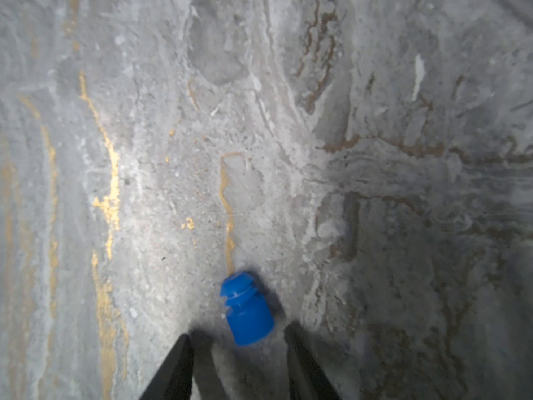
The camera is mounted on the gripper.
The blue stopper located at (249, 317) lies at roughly 8.7 centimetres from the camera.
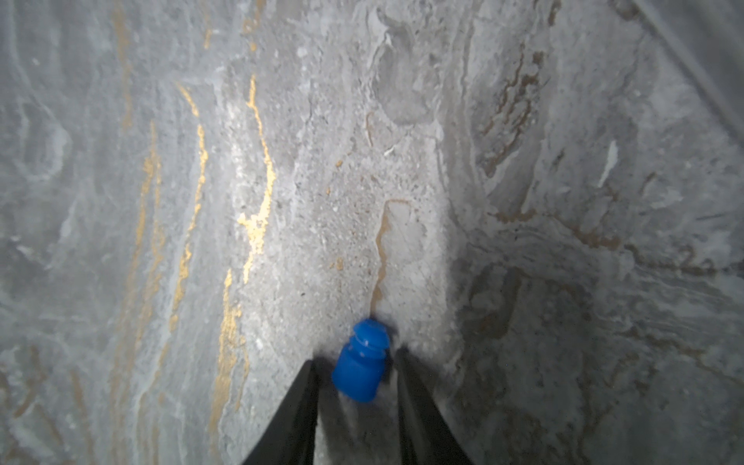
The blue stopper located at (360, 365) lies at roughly 8.5 centimetres from the camera.
